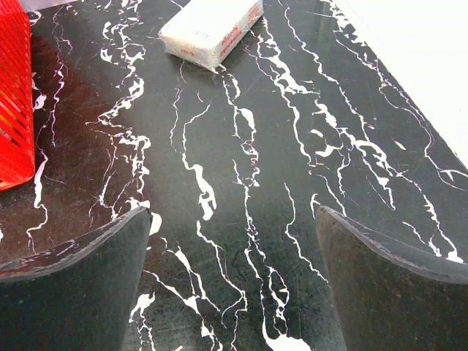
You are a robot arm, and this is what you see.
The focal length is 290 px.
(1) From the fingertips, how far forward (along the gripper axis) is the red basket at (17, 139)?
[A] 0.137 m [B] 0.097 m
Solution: [B]
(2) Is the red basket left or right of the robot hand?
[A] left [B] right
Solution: [A]
